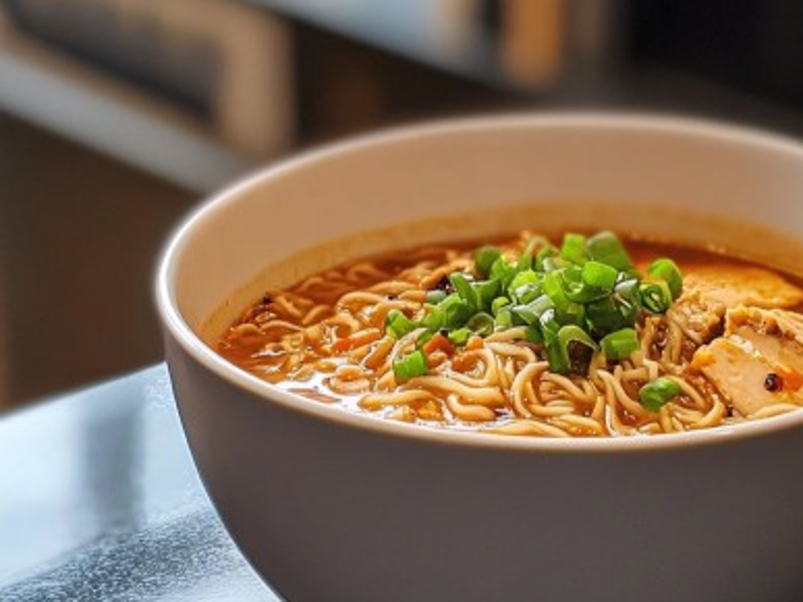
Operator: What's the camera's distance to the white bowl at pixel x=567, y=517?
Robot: 60.8 centimeters.
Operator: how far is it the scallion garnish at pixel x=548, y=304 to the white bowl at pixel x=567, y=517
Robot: 8.7 centimeters.
